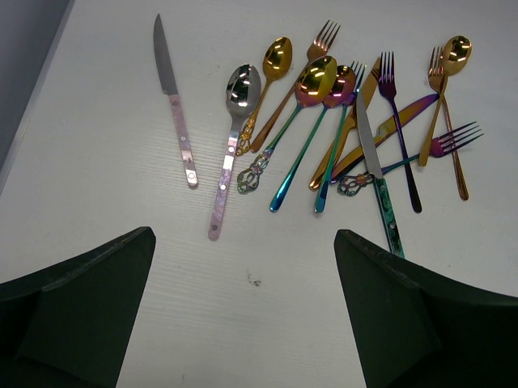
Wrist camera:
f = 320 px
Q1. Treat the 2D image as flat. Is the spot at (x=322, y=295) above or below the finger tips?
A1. below

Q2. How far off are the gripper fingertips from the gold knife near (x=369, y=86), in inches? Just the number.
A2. 14

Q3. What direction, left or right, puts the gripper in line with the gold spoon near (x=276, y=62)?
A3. right

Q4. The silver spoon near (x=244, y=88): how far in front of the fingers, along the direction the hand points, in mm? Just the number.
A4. 249

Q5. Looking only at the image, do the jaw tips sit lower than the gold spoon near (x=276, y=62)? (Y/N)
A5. Y

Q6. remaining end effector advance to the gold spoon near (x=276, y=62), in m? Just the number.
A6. 0.30

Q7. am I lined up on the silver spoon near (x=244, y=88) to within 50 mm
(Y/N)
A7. N

